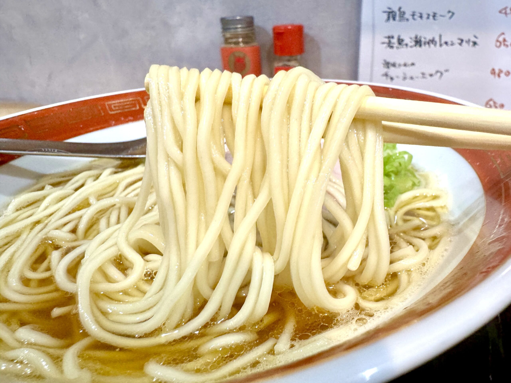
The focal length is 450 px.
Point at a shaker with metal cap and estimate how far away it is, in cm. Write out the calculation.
Location: (240, 45)
Edge pixels: (234, 16), (246, 74)
Apparent span = sqrt((246 - 234)^2 + (74 - 16)^2) = 59 px
Physical span: about 6.7 cm
Depth = focal length * physical span / apparent span = 450 * 6.7 / 59 = 51.1 cm
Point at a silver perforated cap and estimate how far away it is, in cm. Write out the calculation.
Location: (237, 23)
Edge pixels: (222, 24), (253, 22)
Apparent span = sqrt((253 - 222)^2 + (24 - 22)^2) = 31 px
Physical span: about 3.4 cm
Depth = focal length * physical span / apparent span = 450 * 3.4 / 31 = 49.4 cm
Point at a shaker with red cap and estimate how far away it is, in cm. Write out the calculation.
Location: (287, 46)
Edge pixels: (283, 70), (291, 24)
Apparent span = sqrt((291 - 283)^2 + (70 - 24)^2) = 47 px
Physical span: about 5.1 cm
Depth = focal length * physical span / apparent span = 450 * 5.1 / 47 = 48.8 cm
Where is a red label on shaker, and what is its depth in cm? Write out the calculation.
Location: (242, 59)
Edge pixels: (220, 53), (260, 63)
Apparent span = sqrt((260 - 220)^2 + (63 - 53)^2) = 41 px
Physical span: about 4.7 cm
Depth = focal length * physical span / apparent span = 450 * 4.7 / 41 = 51.6 cm
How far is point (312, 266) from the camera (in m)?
0.286
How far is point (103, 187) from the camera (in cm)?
41.7
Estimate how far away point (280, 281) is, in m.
0.315
